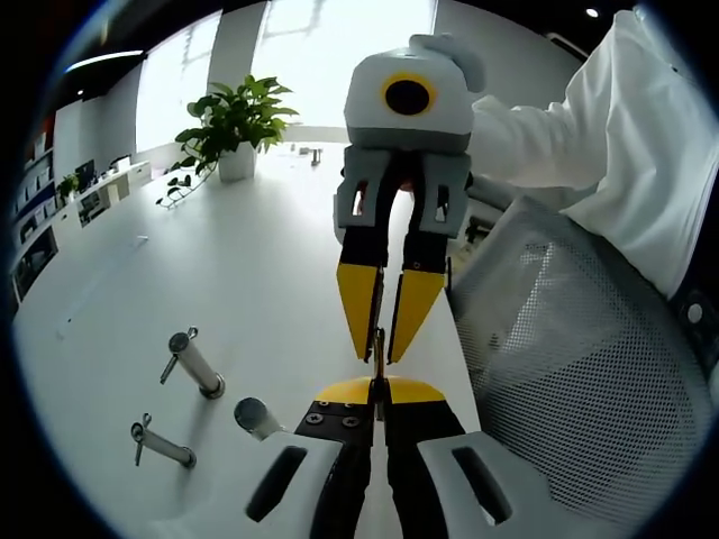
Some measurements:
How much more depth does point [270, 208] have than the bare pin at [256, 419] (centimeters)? roughly 37.0cm
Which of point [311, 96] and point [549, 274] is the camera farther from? point [311, 96]
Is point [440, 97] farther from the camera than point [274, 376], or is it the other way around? point [274, 376]
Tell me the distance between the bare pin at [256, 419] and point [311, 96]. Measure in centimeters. roughly 255.9cm
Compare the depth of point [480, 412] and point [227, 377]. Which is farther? point [480, 412]
